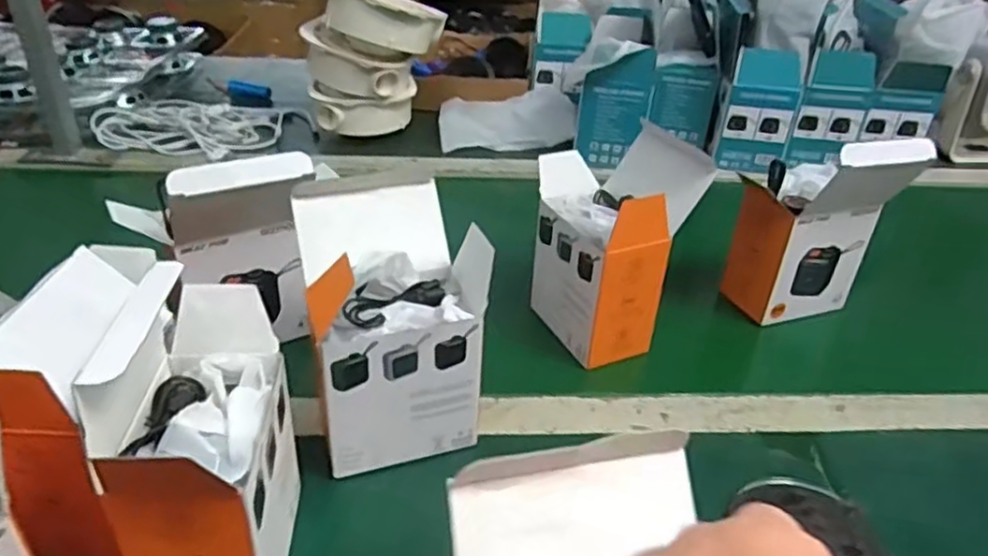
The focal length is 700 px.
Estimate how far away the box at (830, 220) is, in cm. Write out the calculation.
Edge pixels: (875, 141), (759, 325)
Actual size ≈ 18.8 cm
Apparent size = sqrt((875 - 759)^2 + (325 - 141)^2) = 218 px
Distance = focal length * actual size / apparent size = 700 * 18.8 / 218 = 60.4 cm
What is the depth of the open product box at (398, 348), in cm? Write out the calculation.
Edge pixels: (379, 177), (421, 458)
Actual size ≈ 18.8 cm
Apparent size = sqrt((421 - 379)^2 + (458 - 177)^2) = 284 px
Distance = focal length * actual size / apparent size = 700 * 18.8 / 284 = 46.3 cm
